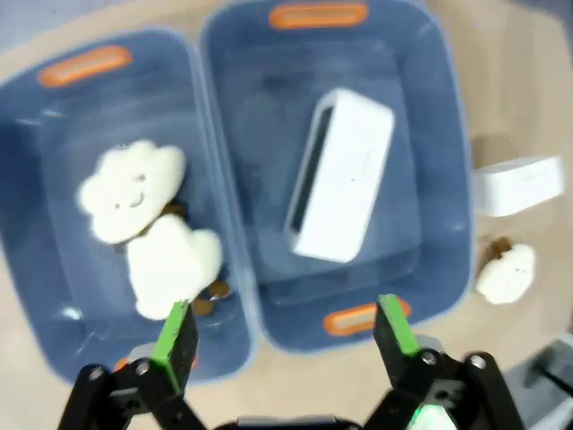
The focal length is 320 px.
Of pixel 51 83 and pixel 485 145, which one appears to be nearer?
pixel 51 83

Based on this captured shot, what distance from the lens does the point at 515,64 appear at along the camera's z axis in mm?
336

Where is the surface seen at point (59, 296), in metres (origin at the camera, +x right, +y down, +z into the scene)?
(-0.230, 0.078, 0.267)

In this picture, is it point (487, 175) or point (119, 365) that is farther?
point (487, 175)

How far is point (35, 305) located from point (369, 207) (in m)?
0.306

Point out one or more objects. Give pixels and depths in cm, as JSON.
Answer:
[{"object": "clock", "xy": [345, 183], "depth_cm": 24.3}]

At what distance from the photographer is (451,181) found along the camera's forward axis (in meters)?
0.275

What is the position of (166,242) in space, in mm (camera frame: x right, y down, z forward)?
(-101, 19, 263)

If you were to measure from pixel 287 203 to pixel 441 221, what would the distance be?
0.157 m

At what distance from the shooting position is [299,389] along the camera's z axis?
364mm

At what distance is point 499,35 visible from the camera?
0.324 m

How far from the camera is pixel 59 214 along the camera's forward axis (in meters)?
0.279

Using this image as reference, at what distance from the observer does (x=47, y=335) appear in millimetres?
229

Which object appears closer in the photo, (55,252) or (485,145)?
(55,252)

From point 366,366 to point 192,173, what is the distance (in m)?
0.308

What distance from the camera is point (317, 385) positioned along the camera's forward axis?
1.203 ft

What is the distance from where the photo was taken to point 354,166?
24.2 centimetres

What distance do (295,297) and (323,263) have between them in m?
0.046
